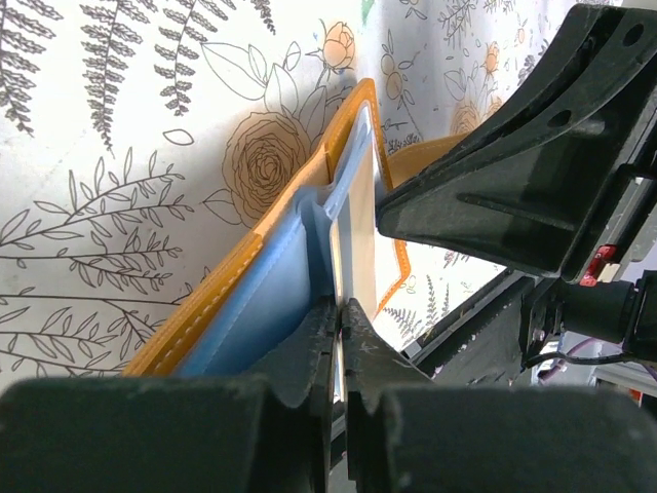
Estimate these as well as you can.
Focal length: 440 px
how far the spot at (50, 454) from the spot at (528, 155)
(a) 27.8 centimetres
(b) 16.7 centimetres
b
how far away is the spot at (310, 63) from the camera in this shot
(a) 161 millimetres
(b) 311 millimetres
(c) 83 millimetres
a
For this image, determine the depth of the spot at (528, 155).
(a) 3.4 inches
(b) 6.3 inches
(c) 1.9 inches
b
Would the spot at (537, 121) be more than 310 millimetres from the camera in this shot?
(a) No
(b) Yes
a
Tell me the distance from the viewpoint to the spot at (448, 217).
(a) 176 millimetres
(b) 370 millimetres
a
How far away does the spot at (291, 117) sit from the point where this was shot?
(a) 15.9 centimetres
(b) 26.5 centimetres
a
